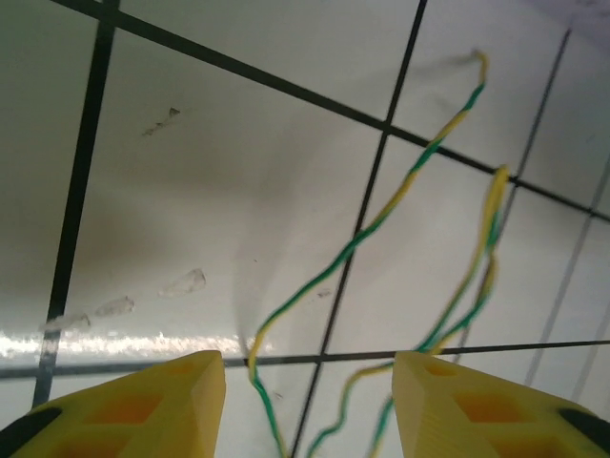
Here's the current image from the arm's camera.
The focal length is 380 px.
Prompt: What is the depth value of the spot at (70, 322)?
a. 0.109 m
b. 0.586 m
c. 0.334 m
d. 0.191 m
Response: a.

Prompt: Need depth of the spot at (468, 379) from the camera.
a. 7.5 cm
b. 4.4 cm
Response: a.

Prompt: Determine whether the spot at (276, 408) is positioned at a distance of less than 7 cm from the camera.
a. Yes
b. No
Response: b.

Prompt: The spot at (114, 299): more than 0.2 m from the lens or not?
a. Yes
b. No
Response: b.

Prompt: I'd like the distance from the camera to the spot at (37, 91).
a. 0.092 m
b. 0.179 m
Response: a.

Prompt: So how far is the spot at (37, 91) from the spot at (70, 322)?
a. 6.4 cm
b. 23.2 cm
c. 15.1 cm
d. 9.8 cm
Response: a.

